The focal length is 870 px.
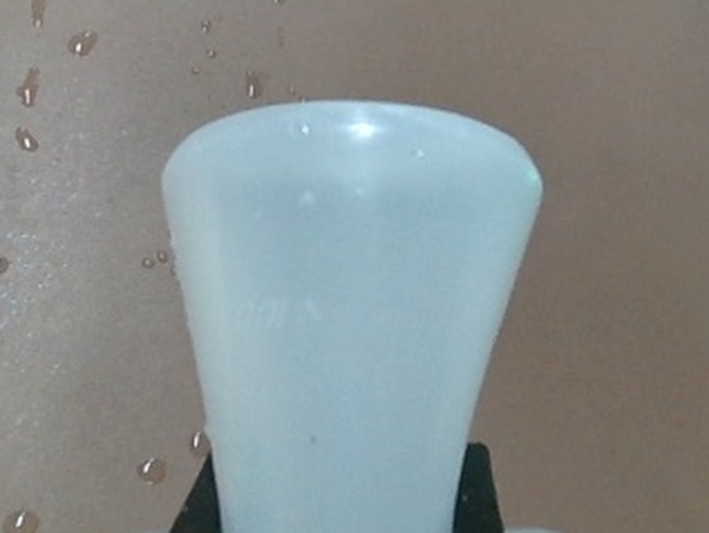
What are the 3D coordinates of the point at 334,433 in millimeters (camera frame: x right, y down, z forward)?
(-3, 25, 137)

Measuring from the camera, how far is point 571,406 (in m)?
0.385

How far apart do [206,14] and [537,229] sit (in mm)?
190

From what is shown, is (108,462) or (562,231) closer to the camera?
(108,462)

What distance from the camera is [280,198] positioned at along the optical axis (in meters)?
0.141

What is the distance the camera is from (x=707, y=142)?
0.469m

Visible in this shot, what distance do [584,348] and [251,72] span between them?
0.201 meters

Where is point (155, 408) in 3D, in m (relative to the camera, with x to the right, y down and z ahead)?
(-0.075, 0.053, 0.338)

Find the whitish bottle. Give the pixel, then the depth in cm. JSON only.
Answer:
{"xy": [347, 303], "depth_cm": 13.8}

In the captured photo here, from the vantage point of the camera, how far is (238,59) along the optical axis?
40.6cm

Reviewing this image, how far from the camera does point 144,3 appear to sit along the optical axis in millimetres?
403

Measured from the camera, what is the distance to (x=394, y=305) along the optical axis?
0.139m

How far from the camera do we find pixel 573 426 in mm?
382

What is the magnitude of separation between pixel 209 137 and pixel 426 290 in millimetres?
45

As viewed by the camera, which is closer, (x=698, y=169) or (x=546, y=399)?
(x=546, y=399)

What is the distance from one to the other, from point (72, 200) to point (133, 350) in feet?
0.223

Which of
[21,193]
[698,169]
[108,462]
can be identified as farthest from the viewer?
[698,169]

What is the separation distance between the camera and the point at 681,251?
435 mm
